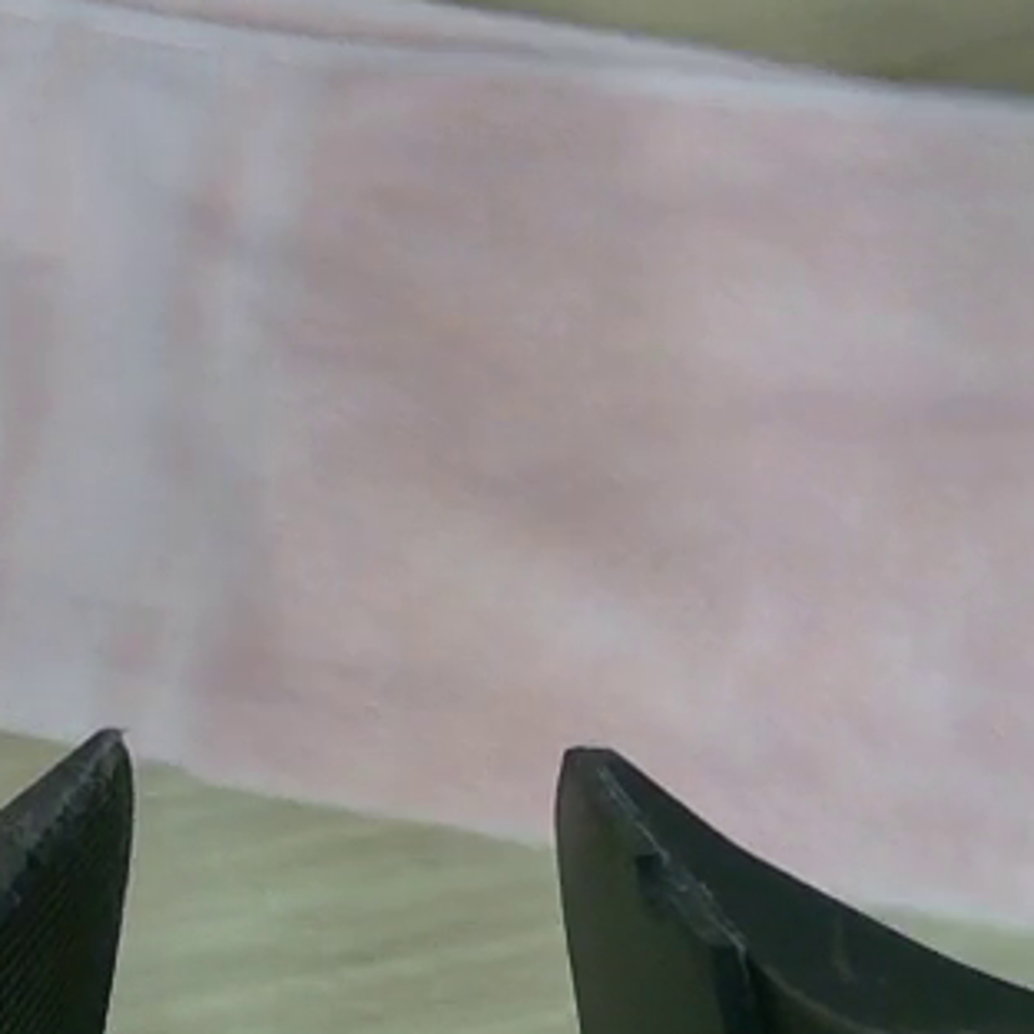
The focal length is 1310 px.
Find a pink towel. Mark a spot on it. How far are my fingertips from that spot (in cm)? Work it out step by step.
Where the fingertips would meet: at (354, 773), depth ≈ 14.9 cm
Pink towel: at (376, 422), depth ≈ 30.0 cm
Ahead = object depth - fingertip depth = 30.0 - 14.9 = 15.1 cm
Right of the fingertips ≈ 0.2 cm
Down from the fingertips ≈ -6.2 cm
Total distance = √(ahead² + right² + down²) = √(15.1² + 0.2² + (-6.2)²) = 16.3 cm
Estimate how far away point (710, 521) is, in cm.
29.2
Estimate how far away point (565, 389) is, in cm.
29.4
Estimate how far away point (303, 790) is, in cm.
31.5
